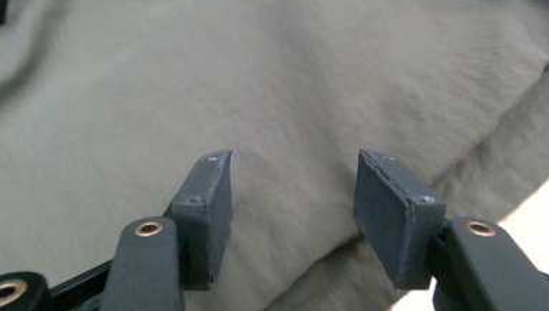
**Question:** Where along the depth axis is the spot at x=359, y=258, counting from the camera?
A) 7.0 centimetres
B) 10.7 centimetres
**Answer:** B)

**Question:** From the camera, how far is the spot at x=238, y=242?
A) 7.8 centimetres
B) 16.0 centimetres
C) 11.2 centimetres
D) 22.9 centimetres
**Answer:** C)

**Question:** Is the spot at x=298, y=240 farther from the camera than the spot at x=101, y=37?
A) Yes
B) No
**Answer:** B)

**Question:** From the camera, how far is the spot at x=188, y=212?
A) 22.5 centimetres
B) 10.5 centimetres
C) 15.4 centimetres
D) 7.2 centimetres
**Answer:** D)

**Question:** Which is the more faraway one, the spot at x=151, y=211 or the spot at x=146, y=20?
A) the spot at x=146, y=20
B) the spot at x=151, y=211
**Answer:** A)

